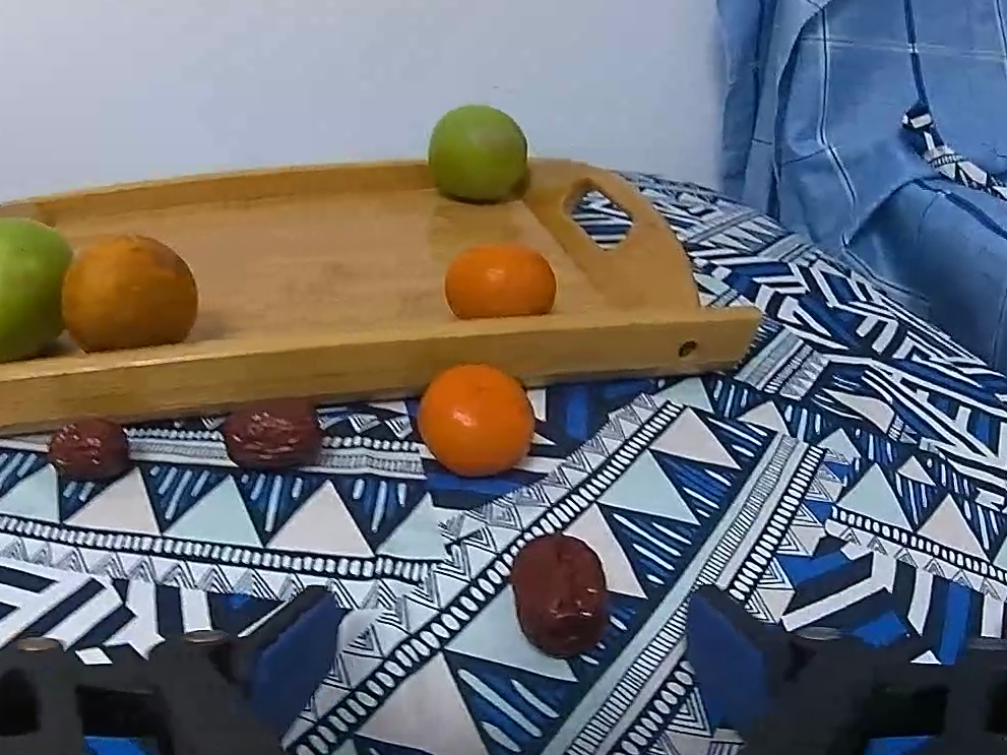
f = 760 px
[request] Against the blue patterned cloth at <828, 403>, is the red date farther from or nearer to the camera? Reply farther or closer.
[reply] closer
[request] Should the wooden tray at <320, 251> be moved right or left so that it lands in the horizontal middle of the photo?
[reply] right
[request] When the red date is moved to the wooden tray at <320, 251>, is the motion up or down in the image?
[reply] up
